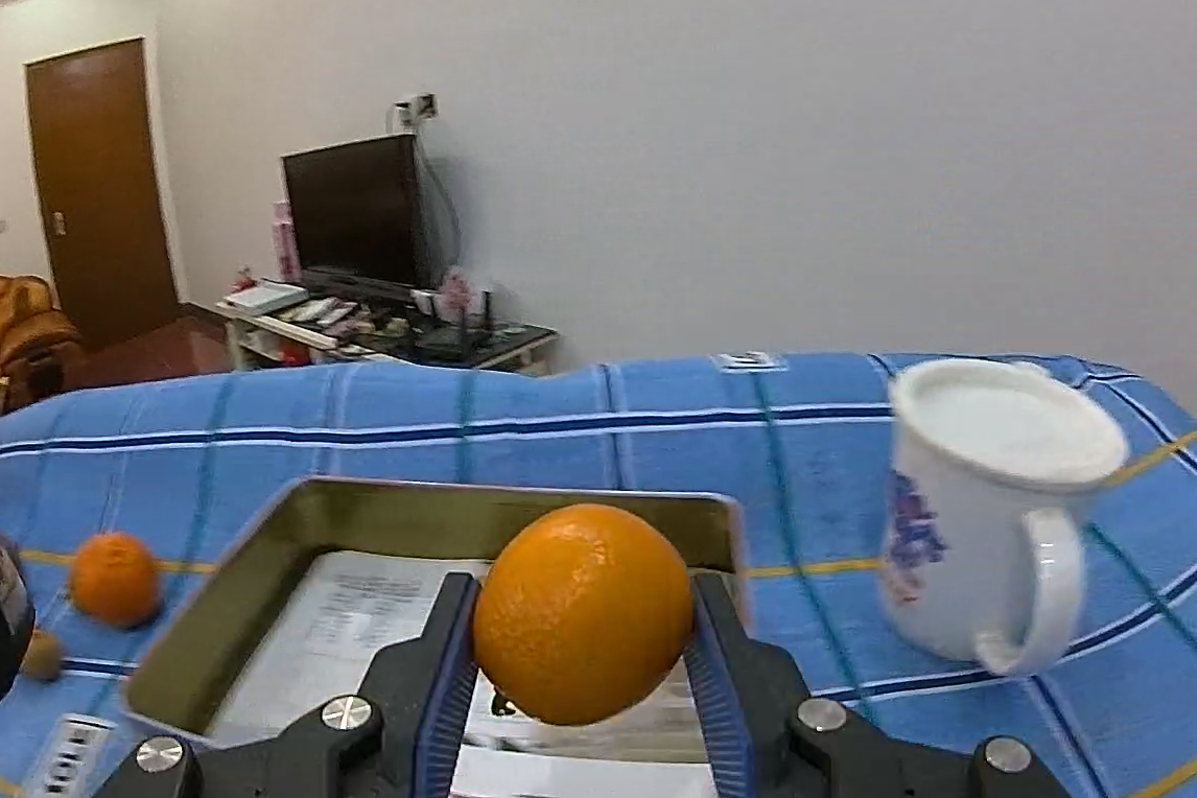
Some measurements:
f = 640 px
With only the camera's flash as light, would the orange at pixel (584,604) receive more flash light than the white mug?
Yes
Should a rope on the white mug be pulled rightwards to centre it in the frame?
No
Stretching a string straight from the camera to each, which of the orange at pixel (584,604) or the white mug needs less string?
The orange
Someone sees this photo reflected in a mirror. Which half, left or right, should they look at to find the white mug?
Left
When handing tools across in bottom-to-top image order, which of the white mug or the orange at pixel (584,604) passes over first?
The orange
